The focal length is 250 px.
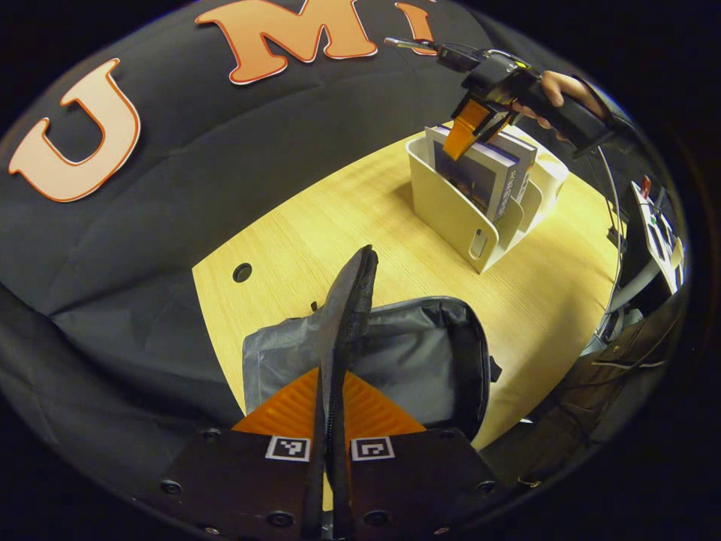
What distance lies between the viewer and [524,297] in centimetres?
41.4

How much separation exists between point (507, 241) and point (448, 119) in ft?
2.366

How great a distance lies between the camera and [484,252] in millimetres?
393

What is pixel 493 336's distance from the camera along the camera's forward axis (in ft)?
1.270

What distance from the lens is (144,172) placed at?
0.970 feet

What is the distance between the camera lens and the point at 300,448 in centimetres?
5.7

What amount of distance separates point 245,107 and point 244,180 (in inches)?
8.40

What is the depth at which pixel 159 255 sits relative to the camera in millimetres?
464

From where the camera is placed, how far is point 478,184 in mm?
335

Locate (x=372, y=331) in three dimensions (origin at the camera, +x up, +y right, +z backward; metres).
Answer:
(-0.115, 0.023, -0.388)

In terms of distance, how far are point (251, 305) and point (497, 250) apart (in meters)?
0.563

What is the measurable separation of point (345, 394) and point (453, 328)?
1.031ft

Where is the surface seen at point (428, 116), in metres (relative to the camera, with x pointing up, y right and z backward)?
(0.635, 0.277, -0.689)

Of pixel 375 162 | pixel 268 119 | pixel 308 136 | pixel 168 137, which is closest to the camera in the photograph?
pixel 168 137

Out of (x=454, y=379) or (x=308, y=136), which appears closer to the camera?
(x=454, y=379)

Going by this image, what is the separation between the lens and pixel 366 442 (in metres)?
0.063

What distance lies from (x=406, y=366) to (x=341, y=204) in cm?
46.4

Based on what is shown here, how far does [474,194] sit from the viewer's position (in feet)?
1.186

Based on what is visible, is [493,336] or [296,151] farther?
[296,151]

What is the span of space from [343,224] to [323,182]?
0.209m

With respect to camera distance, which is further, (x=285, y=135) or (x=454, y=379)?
(x=285, y=135)

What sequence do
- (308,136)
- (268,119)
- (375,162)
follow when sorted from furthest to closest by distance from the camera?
(375,162) → (308,136) → (268,119)

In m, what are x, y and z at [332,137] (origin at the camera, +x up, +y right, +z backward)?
(0.406, -0.061, -0.554)
